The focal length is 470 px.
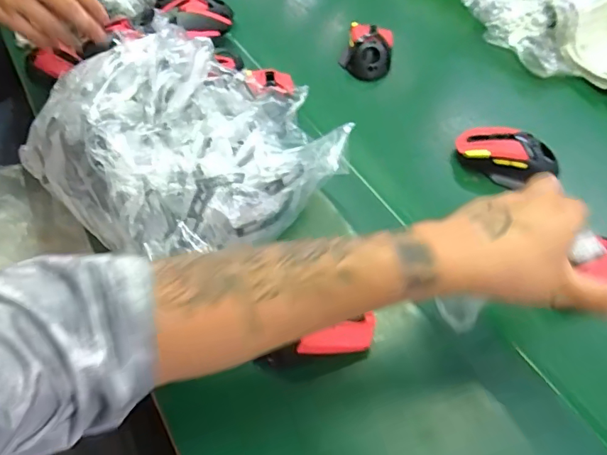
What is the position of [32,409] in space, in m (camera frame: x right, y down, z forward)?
(-0.149, 0.101, 0.262)

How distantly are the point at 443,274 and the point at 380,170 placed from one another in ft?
2.756

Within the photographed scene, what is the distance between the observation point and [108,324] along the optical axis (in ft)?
0.968

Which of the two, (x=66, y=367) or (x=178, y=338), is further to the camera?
(x=178, y=338)

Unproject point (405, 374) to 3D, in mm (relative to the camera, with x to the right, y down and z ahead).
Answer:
(100, 144, 465)

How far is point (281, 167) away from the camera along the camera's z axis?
16.71 inches

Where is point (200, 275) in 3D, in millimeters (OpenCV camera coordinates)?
(-69, 32, 317)

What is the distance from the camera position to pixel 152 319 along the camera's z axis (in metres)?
0.304

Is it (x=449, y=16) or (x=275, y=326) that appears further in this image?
(x=449, y=16)

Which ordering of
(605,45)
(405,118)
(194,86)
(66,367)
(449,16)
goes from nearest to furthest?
1. (66,367)
2. (194,86)
3. (605,45)
4. (449,16)
5. (405,118)

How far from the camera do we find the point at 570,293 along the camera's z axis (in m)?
0.323

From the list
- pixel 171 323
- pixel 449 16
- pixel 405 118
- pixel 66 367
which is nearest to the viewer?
pixel 66 367

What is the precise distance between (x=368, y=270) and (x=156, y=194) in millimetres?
200

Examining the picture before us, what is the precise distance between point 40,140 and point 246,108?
20.2cm

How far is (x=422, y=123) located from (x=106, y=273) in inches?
35.20

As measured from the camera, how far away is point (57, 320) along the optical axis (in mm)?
272

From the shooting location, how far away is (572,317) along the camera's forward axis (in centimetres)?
47.0

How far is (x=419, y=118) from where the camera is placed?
106.3 cm

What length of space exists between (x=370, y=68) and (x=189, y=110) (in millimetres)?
278

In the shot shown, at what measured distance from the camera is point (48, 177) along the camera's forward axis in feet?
1.538

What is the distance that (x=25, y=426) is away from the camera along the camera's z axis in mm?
262

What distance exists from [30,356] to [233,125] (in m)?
0.290
